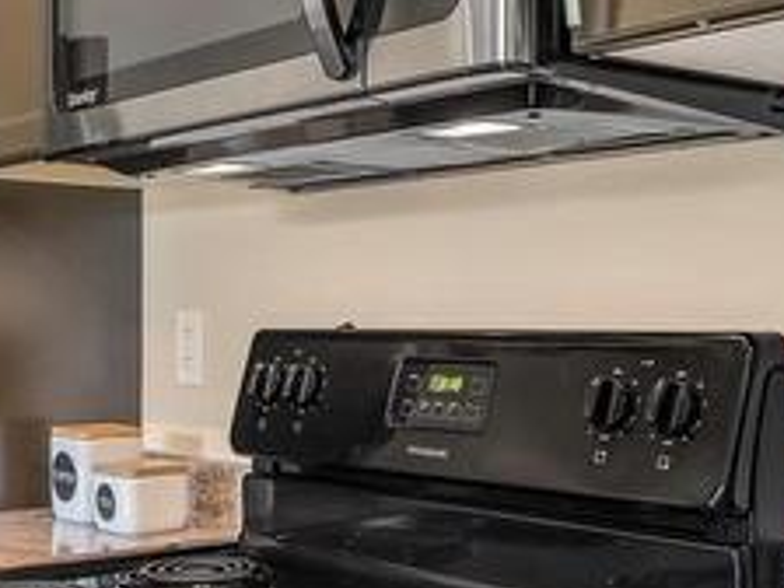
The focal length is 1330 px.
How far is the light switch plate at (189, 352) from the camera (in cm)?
201.5
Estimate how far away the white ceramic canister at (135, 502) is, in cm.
180.9
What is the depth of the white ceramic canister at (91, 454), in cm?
189.4
